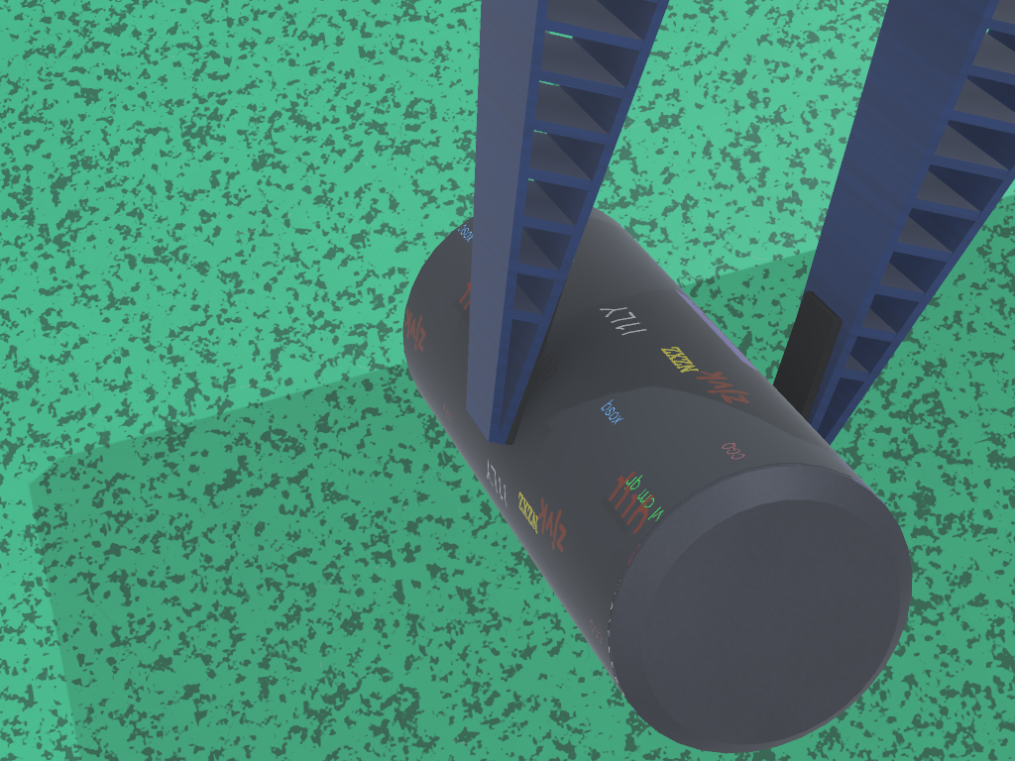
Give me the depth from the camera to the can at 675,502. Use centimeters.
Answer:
45.4
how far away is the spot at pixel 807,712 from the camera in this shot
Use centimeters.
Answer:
47.1
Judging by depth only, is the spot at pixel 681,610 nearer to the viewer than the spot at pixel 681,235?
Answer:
yes
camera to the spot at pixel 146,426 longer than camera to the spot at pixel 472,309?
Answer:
yes
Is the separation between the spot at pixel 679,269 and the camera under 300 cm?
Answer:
yes
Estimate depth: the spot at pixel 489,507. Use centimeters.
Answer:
165.9
